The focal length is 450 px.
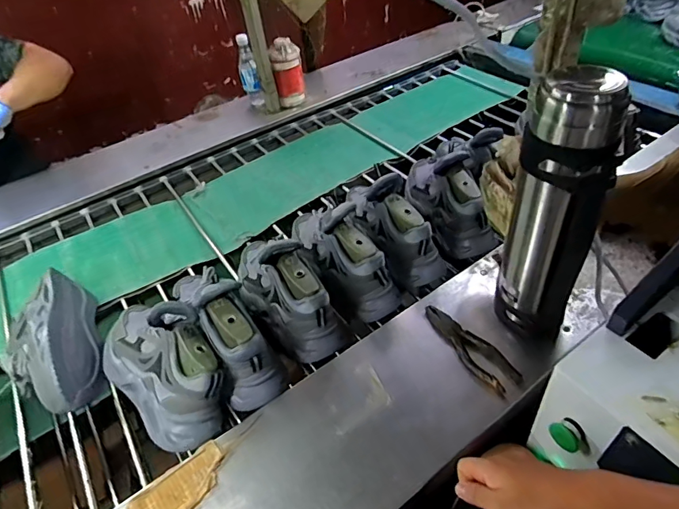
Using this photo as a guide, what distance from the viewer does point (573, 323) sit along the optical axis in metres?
0.75

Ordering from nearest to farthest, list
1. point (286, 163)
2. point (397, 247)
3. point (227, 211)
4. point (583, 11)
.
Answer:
point (583, 11)
point (397, 247)
point (227, 211)
point (286, 163)

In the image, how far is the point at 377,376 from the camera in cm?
71.3

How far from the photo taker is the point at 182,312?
72.7cm

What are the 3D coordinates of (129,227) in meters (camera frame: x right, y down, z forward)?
(-0.515, -0.068, 1.137)

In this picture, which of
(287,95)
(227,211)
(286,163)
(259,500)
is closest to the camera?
(259,500)

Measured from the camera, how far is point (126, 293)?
3.294ft

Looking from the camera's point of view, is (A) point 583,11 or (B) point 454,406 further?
(B) point 454,406

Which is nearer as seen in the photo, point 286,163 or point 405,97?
point 286,163

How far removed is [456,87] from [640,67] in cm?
81.4

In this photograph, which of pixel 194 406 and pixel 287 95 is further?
pixel 287 95

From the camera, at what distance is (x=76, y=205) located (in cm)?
126.6

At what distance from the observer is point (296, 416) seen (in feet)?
2.23

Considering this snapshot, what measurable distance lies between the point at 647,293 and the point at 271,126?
1.17 m

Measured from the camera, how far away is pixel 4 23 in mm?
2136

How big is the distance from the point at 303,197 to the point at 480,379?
656 millimetres

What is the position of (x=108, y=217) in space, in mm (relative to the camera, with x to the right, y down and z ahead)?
(-608, -97, 1225)

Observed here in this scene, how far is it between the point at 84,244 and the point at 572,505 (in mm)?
1113

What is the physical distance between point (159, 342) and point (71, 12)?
2.26 m

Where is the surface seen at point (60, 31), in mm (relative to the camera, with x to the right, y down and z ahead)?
(-1365, -1095, 2285)

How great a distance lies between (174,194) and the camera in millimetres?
1247

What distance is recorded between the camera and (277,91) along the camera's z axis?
4.663 feet

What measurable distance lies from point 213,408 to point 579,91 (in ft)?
2.16
